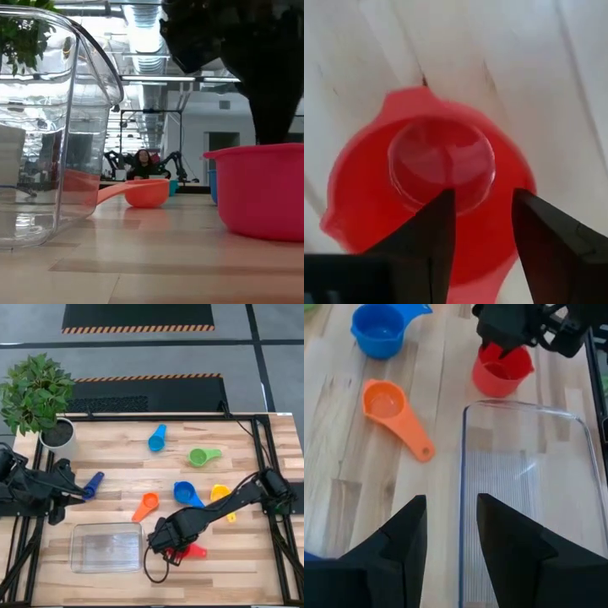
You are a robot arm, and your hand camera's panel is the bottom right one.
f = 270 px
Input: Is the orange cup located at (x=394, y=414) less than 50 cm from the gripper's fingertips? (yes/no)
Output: yes
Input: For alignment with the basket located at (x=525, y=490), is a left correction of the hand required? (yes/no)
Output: no
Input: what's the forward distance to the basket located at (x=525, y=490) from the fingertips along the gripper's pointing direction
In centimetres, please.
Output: Estimated 25.9 cm.
